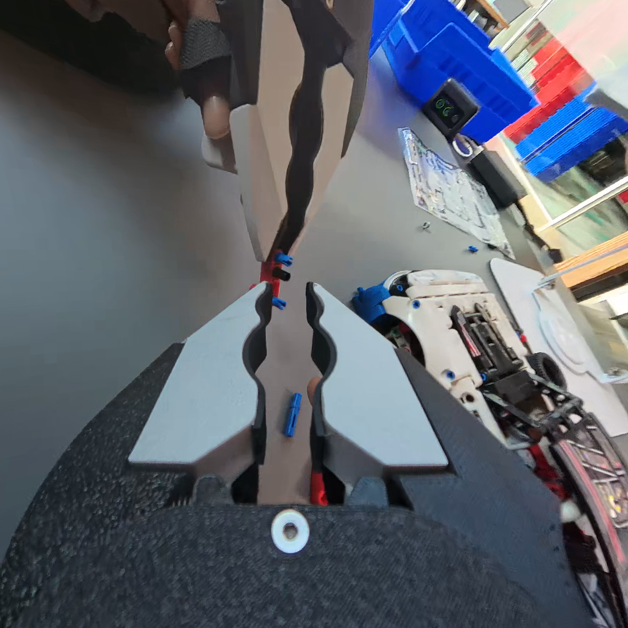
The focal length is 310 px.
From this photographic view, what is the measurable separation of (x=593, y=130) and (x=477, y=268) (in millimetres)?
5083

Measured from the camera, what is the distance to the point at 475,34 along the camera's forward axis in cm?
67.8

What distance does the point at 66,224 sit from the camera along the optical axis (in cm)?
15.1

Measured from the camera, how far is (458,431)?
7.2 centimetres

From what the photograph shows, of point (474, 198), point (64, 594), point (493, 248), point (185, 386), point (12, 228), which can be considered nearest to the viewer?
point (64, 594)

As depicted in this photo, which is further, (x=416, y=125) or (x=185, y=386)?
(x=416, y=125)

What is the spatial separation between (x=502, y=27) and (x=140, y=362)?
399.4cm

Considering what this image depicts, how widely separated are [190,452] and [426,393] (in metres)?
0.058

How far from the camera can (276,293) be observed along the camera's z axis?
163 millimetres

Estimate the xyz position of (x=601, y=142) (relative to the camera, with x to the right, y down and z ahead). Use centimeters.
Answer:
(347.5, -209.2, 406.7)

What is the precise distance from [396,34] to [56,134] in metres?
0.617

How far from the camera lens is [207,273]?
0.184 metres

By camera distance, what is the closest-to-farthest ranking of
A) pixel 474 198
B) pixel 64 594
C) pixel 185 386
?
pixel 64 594
pixel 185 386
pixel 474 198

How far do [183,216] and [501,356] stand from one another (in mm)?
231

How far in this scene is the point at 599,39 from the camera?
3.524 meters

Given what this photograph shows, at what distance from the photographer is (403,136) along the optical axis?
0.457 metres

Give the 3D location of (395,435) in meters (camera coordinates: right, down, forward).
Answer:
(0.018, 0.027, 0.070)

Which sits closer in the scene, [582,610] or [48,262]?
[582,610]

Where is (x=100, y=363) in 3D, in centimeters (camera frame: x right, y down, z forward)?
(-9.7, 2.2, 13.3)

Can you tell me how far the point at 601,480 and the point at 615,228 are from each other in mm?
6210

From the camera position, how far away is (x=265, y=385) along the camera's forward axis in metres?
0.173

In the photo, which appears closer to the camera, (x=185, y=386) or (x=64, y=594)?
(x=64, y=594)

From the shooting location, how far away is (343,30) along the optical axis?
0.479 feet
